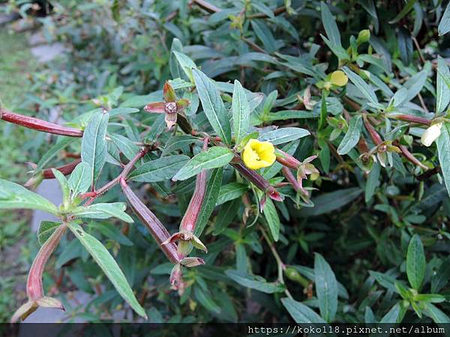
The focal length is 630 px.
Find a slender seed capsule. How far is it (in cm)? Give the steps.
Position in the image: (151, 223)
Edge pixels: (120, 180), (178, 261)
Span in the image = √((178 - 120)² + (261 - 180)²) = 100 px
True span ≈ 4.1 cm
Depth = focal length · true span / span in the image = 630 · 4.1 / 100 = 25.8 cm
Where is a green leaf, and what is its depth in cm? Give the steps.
Position in the image: (108, 266)
Edge pixels: (72, 222), (146, 318)
Span in the image = √((146 - 72)² + (318 - 222)²) = 121 px
True span ≈ 4.4 cm
Depth = focal length · true span / span in the image = 630 · 4.4 / 121 = 22.9 cm
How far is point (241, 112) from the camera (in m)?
0.26
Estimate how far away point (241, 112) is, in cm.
26.0
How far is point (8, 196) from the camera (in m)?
0.22
